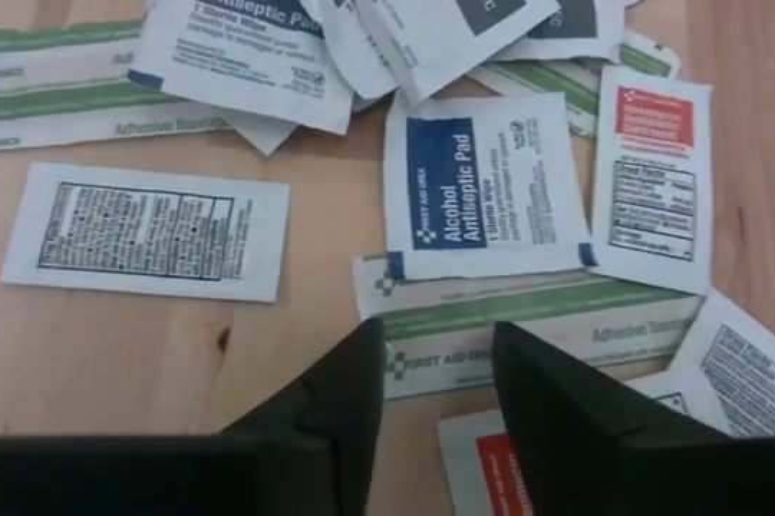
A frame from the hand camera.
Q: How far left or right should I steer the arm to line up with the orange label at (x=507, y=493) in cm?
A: Right 1.2 cm.
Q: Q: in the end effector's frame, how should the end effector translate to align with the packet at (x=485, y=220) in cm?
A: Right 1.0 cm, then up 2.7 cm.
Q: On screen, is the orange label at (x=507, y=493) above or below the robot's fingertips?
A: Below.
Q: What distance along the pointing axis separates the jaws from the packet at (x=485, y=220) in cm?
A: Roughly 0.6 cm.
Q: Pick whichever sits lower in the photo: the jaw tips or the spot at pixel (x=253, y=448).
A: The spot at pixel (x=253, y=448).
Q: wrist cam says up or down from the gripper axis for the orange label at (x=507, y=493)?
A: Down.
